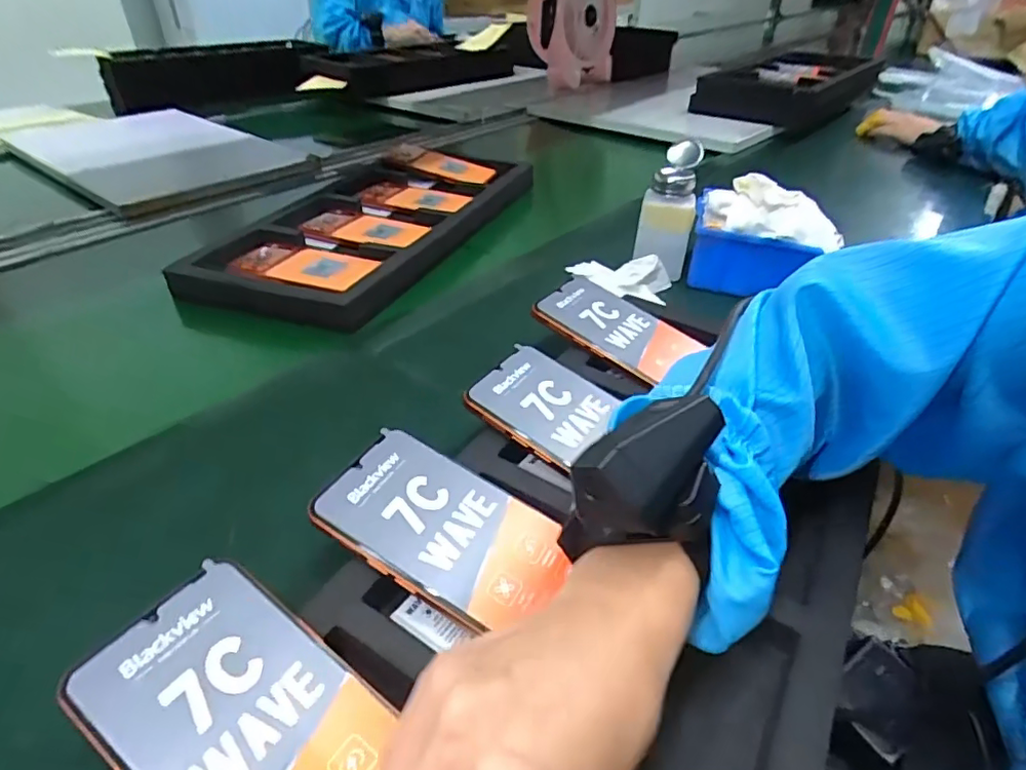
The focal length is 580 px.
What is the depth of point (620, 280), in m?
0.578
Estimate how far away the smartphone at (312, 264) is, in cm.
59.9
